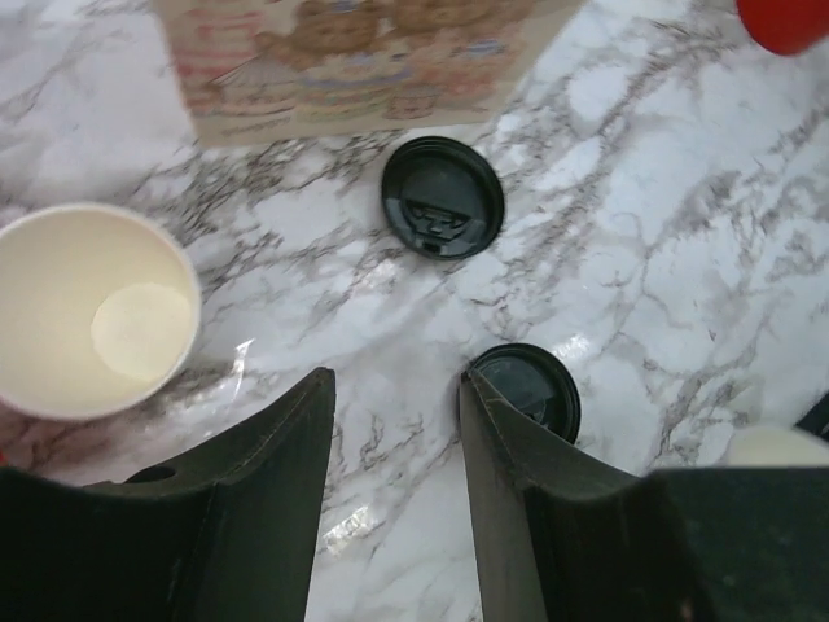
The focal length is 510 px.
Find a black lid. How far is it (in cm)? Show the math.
Pixel: (442, 193)
Opposite edges: (382, 197), (503, 197)
Span in pixels = 503 − 382 = 121 px
Actual span ≈ 8.7 cm
Distance = focal length × actual span ÷ span in pixels = 510 × 8.7 ÷ 121 = 36.7 cm
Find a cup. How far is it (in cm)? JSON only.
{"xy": [101, 292], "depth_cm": 28.8}
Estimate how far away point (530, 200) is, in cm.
39.2
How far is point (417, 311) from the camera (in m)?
0.36
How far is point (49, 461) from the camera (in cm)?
29.0
